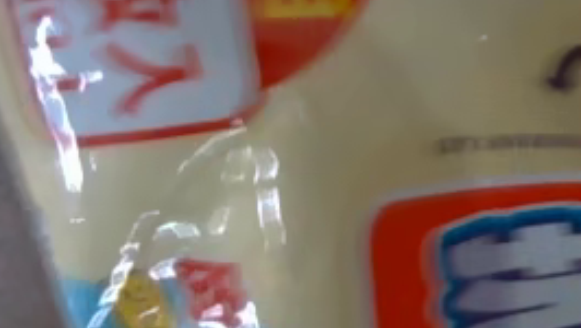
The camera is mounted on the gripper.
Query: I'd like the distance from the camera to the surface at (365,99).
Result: 82 mm
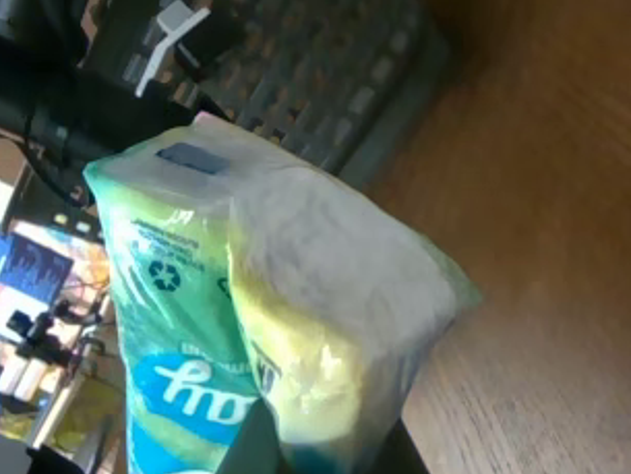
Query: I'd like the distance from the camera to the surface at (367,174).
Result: 653 mm
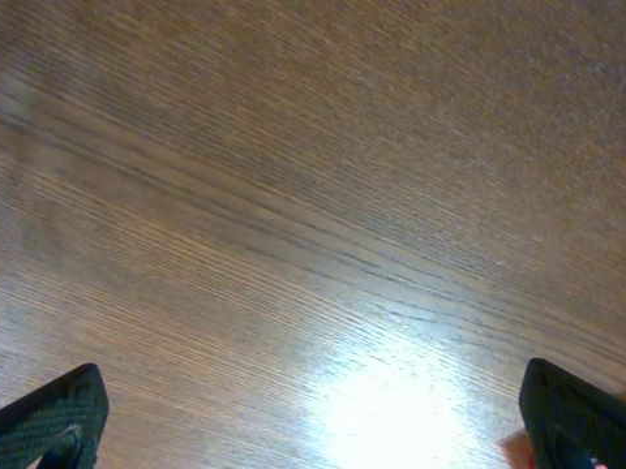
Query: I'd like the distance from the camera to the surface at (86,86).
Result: 169 mm
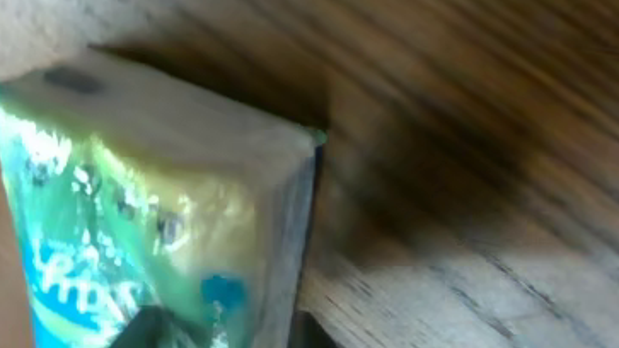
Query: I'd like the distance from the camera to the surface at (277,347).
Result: 94 mm
